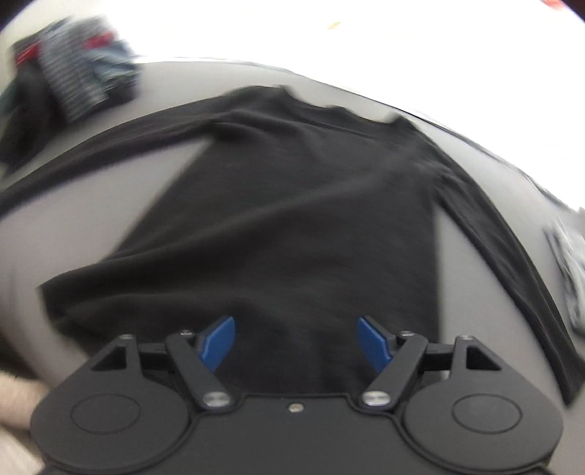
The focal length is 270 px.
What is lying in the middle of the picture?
It is a dark long-sleeved top laid out on the grey surface.

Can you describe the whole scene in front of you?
A dark long-sleeved garment is spread out on a smooth grey surface, with its sleeves reaching out to either side. Other bits of fabric lie around the edges, including a rumpled pile at the upper left and something pale at the right. Your black gripper, with two blue-tipped fingers, is at the bottom of the view.

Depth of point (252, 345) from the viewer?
About 192 millimeters

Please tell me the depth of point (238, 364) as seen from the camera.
About 184 millimeters

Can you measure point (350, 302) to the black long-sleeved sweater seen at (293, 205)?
About 117 millimeters

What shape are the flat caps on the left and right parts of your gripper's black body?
They are round.

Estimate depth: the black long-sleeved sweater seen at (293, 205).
About 281 millimeters

